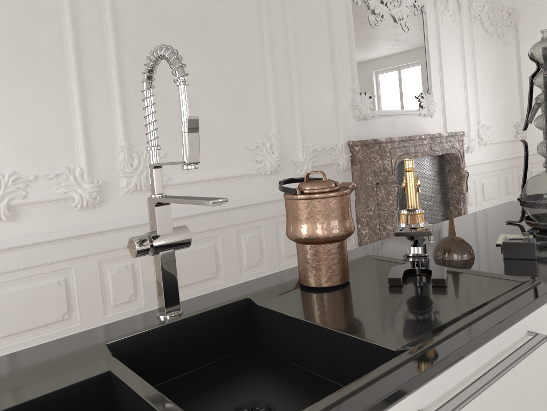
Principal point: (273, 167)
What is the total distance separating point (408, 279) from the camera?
3.81ft

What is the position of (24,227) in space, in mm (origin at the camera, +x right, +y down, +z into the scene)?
(-1585, 381, 3004)

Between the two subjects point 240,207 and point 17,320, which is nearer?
point 17,320

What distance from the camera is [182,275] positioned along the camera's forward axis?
3.67 metres

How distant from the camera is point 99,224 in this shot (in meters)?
3.30

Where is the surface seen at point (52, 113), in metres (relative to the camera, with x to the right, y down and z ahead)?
(-1.46, -0.36, 3.13)

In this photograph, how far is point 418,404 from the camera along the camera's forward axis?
0.68 m

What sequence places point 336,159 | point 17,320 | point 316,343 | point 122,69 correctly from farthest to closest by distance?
1. point 336,159
2. point 122,69
3. point 17,320
4. point 316,343

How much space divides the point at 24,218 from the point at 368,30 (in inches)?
153

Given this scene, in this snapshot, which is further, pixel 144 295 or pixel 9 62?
pixel 144 295

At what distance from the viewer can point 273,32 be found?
4347 millimetres

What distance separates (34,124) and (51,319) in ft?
4.17

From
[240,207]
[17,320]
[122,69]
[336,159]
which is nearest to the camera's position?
[17,320]

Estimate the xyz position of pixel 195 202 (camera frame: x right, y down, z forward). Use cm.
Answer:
(-15, 7, 88)

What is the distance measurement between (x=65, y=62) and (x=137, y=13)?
26.6 inches

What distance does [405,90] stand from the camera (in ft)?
18.4

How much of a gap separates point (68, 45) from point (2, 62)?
420 mm

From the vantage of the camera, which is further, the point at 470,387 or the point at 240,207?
the point at 240,207

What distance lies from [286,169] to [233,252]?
93 centimetres

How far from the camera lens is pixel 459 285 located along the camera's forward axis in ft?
3.53

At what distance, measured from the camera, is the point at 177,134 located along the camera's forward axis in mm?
3703

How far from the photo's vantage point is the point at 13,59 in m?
2.99

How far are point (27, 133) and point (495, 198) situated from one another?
20.5 feet
